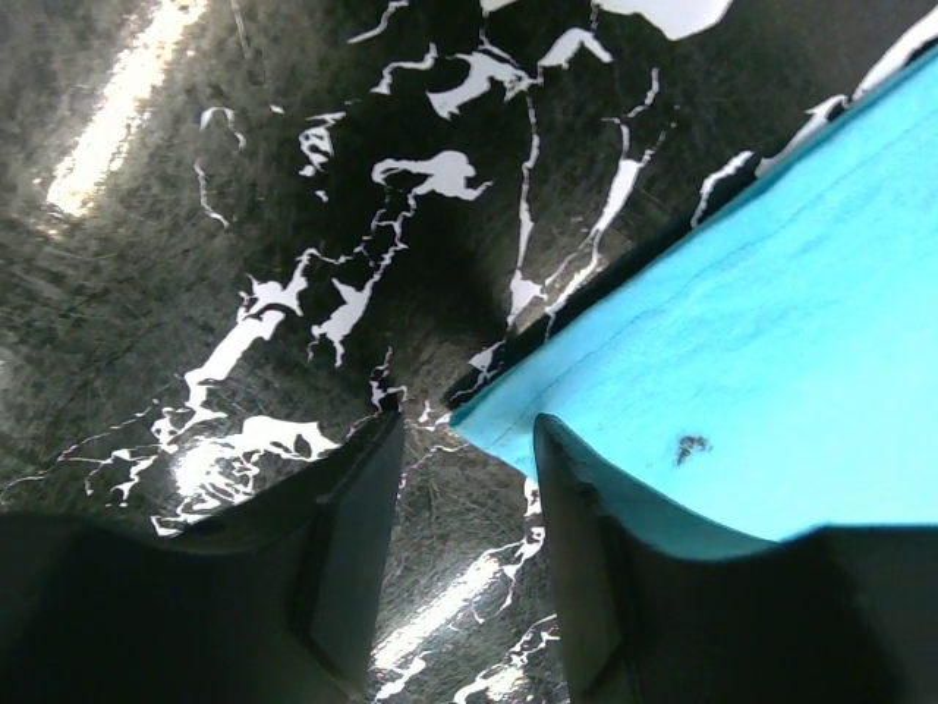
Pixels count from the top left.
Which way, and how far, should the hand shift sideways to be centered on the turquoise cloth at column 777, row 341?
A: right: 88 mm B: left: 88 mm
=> A: right: 88 mm
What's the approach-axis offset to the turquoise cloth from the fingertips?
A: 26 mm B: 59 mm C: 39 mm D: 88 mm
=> A: 26 mm
